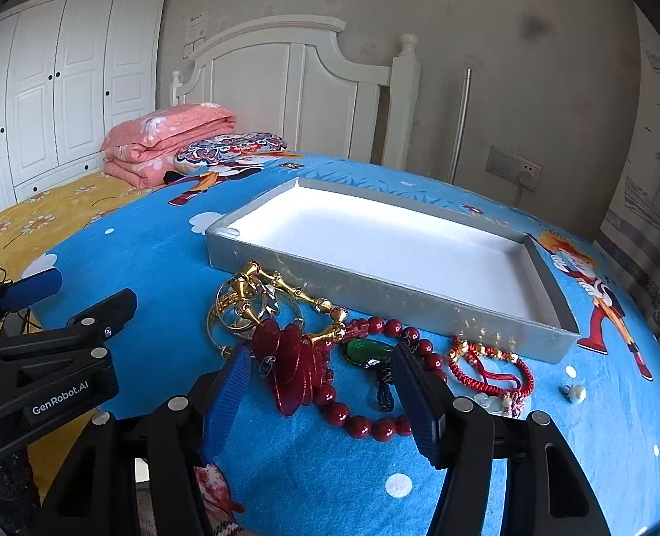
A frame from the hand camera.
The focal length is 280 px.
- What's the range from the camera to the surface at (149, 168)?
(A) 88.0 centimeters
(B) 55.4 centimeters
(C) 139.8 centimeters
- (A)
- How far is the surface at (438, 350) from where the picture was taken?
(A) 16.5 centimeters
(B) 8.6 centimeters
(C) 31.6 centimeters
- (A)
- What is the depth value of the surface at (317, 217)?
(A) 17.0 centimeters
(B) 29.9 centimeters
- (B)
- dist the surface at (317, 217) to the surface at (222, 188)?
(A) 17.6 centimeters
(B) 25.0 centimeters
- (A)
- What is the distance between the camera and the surface at (459, 185)?
(A) 81.2 centimeters
(B) 115.5 centimeters
(C) 57.1 centimeters
- (A)
- Check if the surface at (181, 71) is closer to camera than the surface at (278, 220).
(A) Yes
(B) No
- (B)
